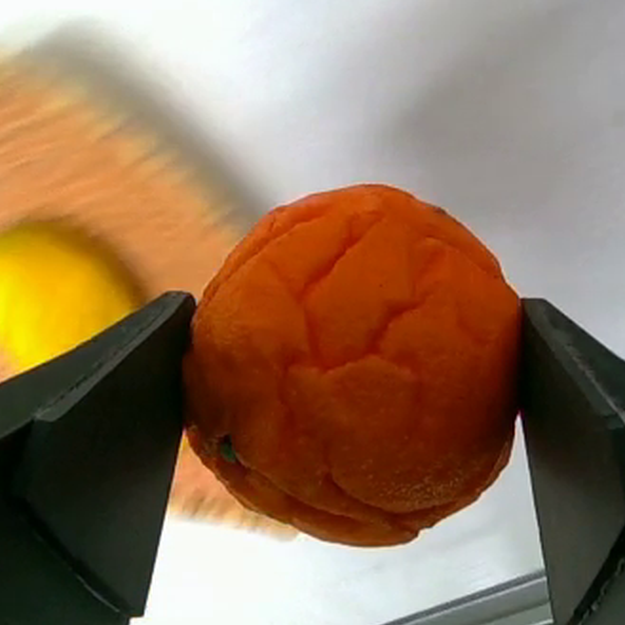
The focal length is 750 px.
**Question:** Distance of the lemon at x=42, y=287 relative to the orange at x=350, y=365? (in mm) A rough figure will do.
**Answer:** Approximately 188 mm

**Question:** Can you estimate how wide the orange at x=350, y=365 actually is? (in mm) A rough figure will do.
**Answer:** Approximately 53 mm

